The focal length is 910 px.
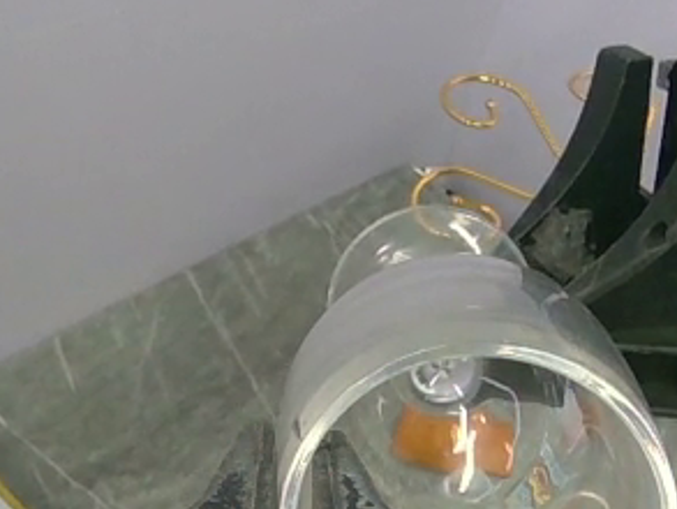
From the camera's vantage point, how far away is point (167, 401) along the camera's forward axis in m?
0.768

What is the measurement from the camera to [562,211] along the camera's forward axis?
0.319 meters

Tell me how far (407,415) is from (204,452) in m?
0.585

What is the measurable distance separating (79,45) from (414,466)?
52.7cm

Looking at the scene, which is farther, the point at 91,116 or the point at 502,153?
the point at 502,153

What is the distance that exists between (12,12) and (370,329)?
504 mm

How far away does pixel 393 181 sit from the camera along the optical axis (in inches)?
41.42

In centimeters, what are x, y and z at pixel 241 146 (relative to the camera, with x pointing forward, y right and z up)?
(83.7, -8.9, 9.7)

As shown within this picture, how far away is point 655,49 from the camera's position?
871 mm

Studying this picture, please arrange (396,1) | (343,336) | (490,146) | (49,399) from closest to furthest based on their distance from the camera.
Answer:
(343,336) < (49,399) < (396,1) < (490,146)

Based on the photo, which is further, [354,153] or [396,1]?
[354,153]

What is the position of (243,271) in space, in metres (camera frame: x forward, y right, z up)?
(0.902, -0.095, -0.018)

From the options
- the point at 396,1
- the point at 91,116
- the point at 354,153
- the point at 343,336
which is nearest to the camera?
the point at 343,336

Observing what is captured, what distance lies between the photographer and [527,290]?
16.9 centimetres

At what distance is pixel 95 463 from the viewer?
708 millimetres

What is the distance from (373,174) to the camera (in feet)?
3.410

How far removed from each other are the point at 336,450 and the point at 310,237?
832 mm

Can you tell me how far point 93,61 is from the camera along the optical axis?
0.651m

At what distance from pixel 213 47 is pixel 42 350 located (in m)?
0.299

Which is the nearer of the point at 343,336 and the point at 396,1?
the point at 343,336

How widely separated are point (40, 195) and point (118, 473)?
226mm

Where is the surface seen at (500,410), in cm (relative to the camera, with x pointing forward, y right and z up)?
(17.9, 3.2, -3.1)

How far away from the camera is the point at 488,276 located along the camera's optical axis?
0.170 m
